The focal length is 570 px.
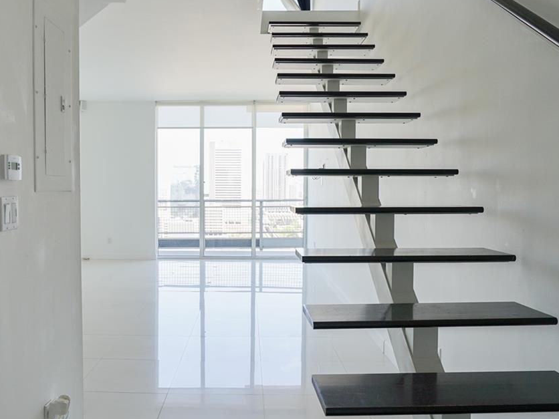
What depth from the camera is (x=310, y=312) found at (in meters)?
1.94

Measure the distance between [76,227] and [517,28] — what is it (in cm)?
205

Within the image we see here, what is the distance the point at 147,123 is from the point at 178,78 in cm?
201

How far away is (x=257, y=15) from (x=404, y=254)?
311cm

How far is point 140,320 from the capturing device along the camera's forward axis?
16.6ft

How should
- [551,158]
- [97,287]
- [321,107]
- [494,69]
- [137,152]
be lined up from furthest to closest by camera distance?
[137,152]
[97,287]
[321,107]
[494,69]
[551,158]

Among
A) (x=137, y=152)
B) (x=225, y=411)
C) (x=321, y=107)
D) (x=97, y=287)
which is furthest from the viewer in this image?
(x=137, y=152)

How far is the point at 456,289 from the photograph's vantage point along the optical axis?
2803mm

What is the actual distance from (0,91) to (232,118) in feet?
24.7

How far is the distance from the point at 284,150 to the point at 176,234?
2.26 metres

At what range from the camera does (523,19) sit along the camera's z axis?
1930 millimetres

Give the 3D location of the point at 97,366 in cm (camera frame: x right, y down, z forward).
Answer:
(-123, 106, 379)

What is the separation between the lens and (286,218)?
948 centimetres

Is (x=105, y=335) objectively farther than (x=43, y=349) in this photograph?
Yes

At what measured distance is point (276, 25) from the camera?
491cm

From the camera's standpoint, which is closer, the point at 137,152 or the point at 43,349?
the point at 43,349

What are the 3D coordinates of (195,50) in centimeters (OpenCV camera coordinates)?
(-86, -163, 575)

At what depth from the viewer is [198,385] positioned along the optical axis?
3485 millimetres

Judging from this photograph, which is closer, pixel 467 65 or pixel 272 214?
pixel 467 65

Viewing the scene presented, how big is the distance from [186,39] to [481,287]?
3810 millimetres

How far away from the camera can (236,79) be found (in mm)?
7424

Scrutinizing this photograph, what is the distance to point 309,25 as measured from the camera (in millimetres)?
4980

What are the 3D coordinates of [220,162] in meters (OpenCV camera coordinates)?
(-0.97, -0.78, 9.28)
